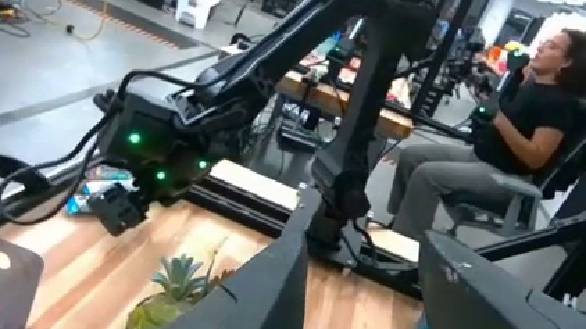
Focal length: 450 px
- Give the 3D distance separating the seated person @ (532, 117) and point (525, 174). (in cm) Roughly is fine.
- Around 28 cm.
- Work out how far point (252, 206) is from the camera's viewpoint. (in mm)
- Around 762 mm.
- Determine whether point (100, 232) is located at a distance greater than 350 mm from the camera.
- Yes.
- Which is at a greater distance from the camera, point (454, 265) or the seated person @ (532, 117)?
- The seated person @ (532, 117).
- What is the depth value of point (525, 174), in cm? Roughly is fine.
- Around 203 cm.
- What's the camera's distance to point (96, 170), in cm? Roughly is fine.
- Around 71 cm.
